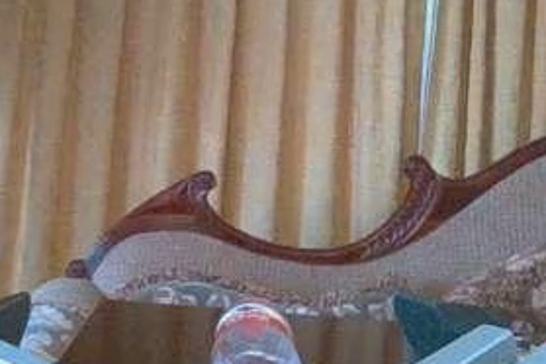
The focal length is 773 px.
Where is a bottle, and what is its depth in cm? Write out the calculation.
Pixel: (255, 339)
Edge pixels: (214, 338), (294, 338)
Apparent size = 294 - 214 = 80 px
Physical size ≈ 5.8 cm
Depth = focal length · physical size / apparent size = 773 · 5.8 / 80 = 56.0 cm
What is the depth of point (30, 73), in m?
2.582
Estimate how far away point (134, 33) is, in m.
2.569
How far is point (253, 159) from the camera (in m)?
2.551
